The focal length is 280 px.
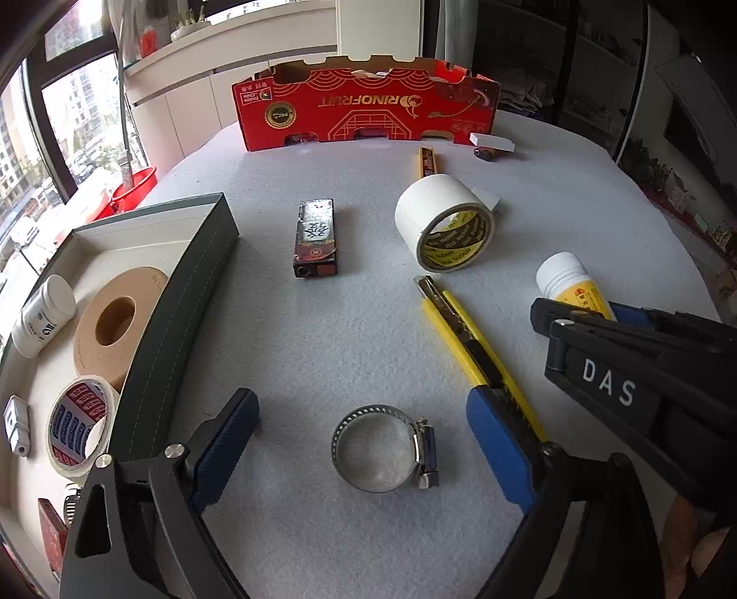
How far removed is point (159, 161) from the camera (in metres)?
1.09

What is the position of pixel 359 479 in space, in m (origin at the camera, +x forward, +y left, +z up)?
(0.097, 0.001, -0.064)

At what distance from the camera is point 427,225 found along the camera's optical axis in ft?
0.40

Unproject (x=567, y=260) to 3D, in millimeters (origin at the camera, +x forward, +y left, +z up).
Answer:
(117, -107, 28)

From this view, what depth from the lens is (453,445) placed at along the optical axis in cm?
10.3

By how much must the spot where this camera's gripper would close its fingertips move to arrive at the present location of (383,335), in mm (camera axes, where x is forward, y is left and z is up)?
(3, -11, 25)

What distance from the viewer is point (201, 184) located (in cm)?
23.2

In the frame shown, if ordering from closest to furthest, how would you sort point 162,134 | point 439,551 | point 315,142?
point 439,551
point 315,142
point 162,134

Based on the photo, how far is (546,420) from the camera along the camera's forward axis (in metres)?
0.10

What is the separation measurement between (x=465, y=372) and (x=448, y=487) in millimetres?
52

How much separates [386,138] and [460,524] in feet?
1.12

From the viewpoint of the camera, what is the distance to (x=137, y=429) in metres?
0.08

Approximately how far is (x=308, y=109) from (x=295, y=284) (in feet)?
0.70

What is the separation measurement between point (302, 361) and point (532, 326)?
120 millimetres

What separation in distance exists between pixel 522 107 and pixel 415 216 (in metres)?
1.02

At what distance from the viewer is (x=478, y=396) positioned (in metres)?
0.10

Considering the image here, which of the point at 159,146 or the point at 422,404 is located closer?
the point at 422,404

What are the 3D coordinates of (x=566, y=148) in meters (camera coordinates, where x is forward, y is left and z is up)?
(0.312, -0.335, 0.272)

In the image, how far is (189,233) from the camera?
16.9 cm

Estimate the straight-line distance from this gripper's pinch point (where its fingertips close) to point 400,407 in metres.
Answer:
0.02

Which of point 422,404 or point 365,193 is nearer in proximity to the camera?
point 422,404

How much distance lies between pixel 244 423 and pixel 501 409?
0.09 m

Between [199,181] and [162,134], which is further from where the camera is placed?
[162,134]

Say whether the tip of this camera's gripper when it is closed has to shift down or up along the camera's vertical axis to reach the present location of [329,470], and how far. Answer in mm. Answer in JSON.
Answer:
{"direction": "down", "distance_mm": 26}

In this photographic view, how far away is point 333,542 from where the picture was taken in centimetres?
8.2

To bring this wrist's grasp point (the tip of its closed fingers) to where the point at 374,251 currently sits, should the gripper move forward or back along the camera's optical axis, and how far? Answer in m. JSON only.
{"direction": "forward", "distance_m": 0.035}

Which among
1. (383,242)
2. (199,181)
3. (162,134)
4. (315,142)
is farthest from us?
(162,134)
